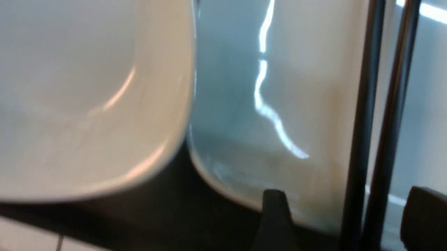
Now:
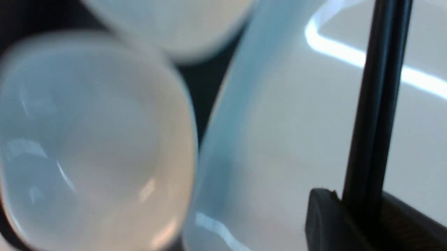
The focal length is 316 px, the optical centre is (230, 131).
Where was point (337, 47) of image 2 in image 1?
out of view
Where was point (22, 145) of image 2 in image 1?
out of view
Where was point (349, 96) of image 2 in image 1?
out of view
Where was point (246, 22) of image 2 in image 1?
out of view
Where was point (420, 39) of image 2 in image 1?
out of view
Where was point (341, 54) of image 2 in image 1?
out of view
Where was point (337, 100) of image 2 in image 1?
out of view
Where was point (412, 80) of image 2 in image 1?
out of view
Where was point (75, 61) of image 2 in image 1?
out of view
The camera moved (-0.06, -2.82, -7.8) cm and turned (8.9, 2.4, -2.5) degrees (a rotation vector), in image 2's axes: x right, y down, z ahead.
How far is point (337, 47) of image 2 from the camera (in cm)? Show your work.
Match in image 1: out of view, so can't triangulate
Depth by eye ≈ 21.2 cm
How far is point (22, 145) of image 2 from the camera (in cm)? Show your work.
Match in image 1: out of view, so can't triangulate
Depth by eye ≈ 20.8 cm
